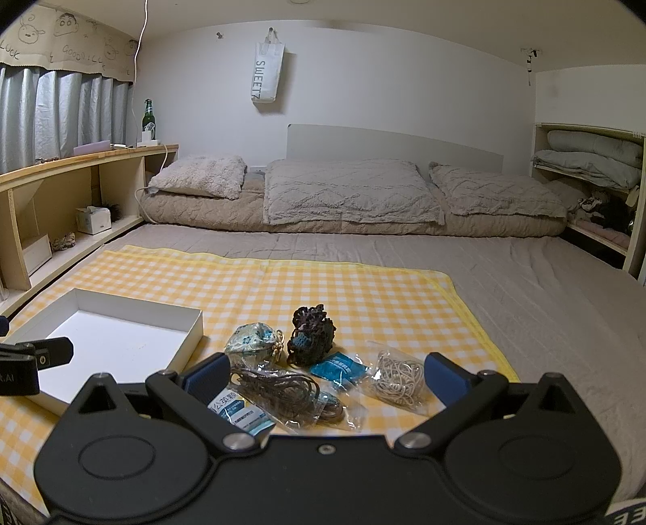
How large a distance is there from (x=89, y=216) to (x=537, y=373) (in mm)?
1315

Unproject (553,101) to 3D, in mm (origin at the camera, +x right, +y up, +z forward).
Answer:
(1223, 978, 1084)

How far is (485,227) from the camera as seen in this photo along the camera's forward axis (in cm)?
113.4

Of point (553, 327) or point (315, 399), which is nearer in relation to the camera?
point (315, 399)

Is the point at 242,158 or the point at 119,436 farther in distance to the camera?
the point at 242,158

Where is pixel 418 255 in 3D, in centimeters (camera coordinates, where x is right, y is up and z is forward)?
(28.1, 8.0, 93.2)

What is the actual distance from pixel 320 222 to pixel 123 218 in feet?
2.69

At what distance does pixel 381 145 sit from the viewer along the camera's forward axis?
1.35m

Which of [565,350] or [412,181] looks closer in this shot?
[565,350]

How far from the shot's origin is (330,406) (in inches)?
14.01

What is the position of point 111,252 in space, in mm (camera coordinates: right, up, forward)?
(-667, 84, 730)

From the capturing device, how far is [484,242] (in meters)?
1.08

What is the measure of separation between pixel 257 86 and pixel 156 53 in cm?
67.0

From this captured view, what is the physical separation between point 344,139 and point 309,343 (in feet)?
3.88

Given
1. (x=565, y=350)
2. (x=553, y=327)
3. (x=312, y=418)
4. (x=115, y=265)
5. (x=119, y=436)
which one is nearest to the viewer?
(x=119, y=436)

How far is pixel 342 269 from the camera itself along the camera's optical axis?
784 mm

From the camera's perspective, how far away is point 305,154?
1.34 m

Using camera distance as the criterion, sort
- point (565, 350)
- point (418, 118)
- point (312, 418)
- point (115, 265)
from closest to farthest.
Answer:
1. point (312, 418)
2. point (565, 350)
3. point (115, 265)
4. point (418, 118)

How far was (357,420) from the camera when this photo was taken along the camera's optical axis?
0.35 m

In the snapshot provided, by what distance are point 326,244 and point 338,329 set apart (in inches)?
18.66

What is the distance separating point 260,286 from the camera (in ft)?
2.22

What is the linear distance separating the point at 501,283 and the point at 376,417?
0.60 m

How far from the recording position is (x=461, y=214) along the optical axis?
1.13 m
